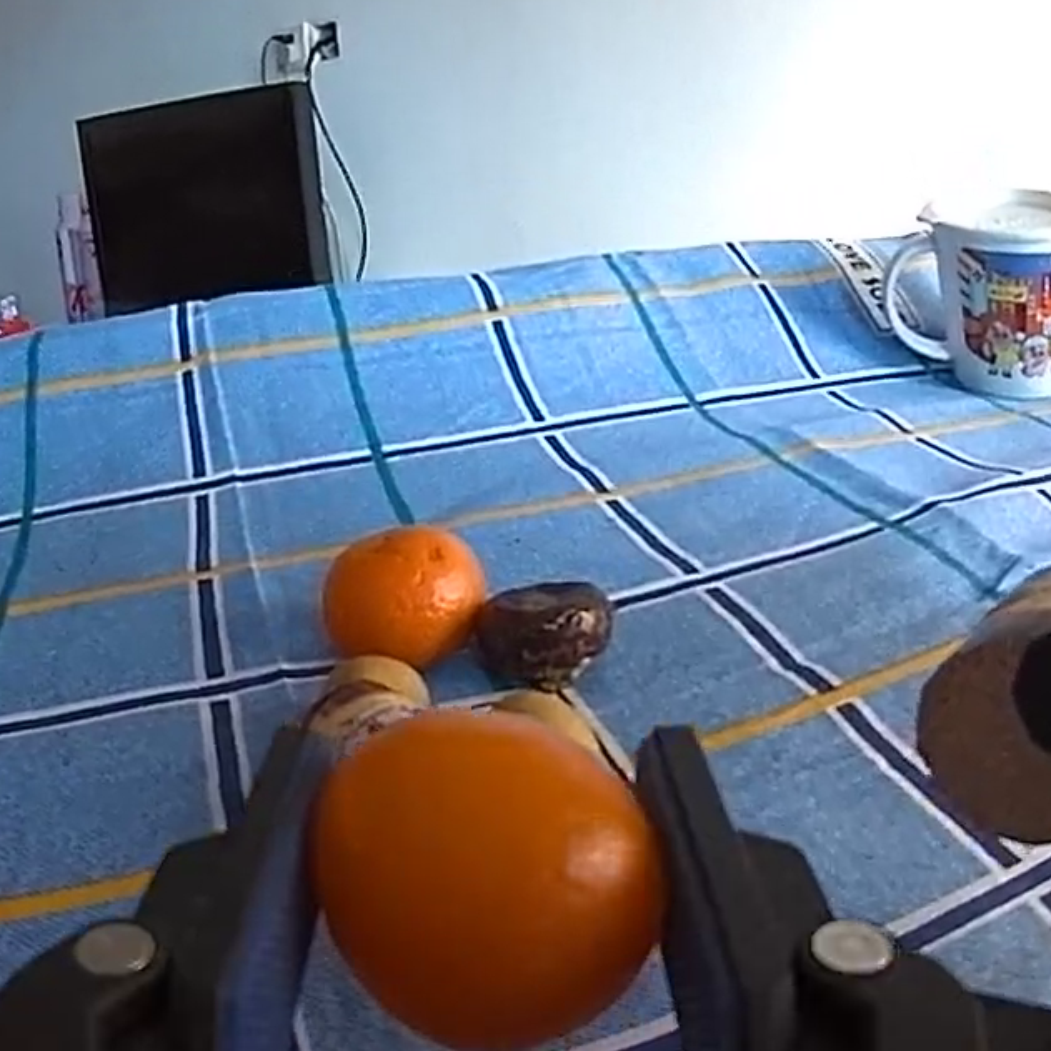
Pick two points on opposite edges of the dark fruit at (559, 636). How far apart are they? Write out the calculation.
True size ≈ 3.6 cm
Edges: (475, 636), (610, 636)
Size in pixels = 610 - 475 = 135 px
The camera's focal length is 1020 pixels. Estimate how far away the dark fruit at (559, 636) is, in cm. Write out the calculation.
Depth = focal length × true size / size in pixels = 1020 × 3.6 / 135 = 27.2 cm
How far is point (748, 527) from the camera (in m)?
0.358
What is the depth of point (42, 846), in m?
0.220
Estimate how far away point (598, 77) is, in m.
1.405
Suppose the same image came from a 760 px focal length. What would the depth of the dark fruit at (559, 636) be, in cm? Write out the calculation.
Depth = focal length × true size / size in pixels = 760 × 3.6 / 135 = 20.3 cm
